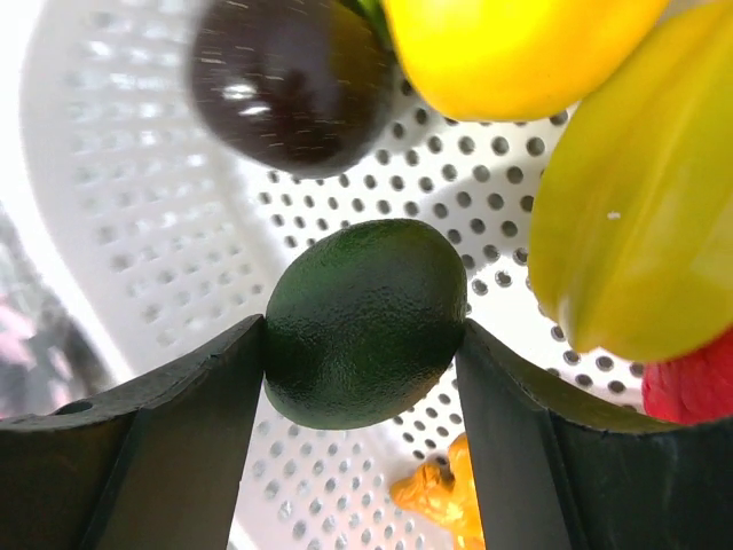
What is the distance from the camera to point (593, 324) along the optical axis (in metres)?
0.120

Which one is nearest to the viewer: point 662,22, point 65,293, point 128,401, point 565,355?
point 128,401

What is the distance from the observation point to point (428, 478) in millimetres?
226

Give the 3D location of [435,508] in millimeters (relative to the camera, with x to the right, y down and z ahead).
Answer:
(30, 117, 223)

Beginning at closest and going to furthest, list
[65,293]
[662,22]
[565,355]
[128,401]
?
[128,401]
[662,22]
[65,293]
[565,355]

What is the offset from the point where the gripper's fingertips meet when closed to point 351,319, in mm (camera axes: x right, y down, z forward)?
(-1, -6, -30)

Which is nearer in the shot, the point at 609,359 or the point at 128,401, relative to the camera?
the point at 128,401

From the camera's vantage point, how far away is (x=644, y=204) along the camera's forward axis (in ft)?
0.338

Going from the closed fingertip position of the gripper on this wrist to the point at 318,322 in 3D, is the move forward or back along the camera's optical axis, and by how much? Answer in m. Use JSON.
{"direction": "back", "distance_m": 0.029}

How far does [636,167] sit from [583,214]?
16 mm

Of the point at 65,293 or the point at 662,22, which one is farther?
the point at 65,293

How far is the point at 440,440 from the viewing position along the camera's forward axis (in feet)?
0.758

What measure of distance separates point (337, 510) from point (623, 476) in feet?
0.646

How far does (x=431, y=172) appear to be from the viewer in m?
0.178

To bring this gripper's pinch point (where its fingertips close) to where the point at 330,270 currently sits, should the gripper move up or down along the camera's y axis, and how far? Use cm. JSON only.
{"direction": "up", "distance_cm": 1.9}

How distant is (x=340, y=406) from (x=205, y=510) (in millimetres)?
41

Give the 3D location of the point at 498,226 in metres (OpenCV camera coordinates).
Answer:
(0.048, -0.018, 0.175)

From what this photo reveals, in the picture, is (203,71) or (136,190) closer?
(203,71)

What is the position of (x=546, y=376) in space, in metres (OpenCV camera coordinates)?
(0.036, 0.022, 0.094)

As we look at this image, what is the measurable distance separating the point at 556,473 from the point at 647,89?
0.094 meters

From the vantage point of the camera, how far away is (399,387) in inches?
4.87

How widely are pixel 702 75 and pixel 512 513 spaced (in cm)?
10.3

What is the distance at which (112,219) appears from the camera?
0.574 feet

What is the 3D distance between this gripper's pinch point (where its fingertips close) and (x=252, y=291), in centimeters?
8.9

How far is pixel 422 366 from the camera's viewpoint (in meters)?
0.124

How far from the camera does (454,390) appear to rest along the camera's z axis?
0.706 feet

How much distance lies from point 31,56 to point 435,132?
0.429 ft
